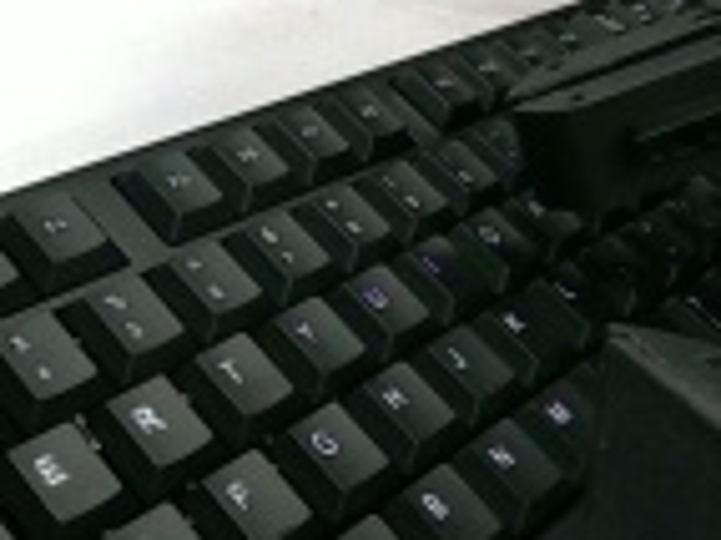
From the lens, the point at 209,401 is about 18 centimetres away.
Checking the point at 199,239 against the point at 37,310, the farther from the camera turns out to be the point at 199,239.
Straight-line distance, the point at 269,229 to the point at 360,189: 3 centimetres.
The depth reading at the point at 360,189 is 23 centimetres.
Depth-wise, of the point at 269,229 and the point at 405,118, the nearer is the point at 269,229.
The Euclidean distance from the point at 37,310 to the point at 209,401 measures 3 centimetres.
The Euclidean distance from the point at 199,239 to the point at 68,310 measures 4 centimetres.
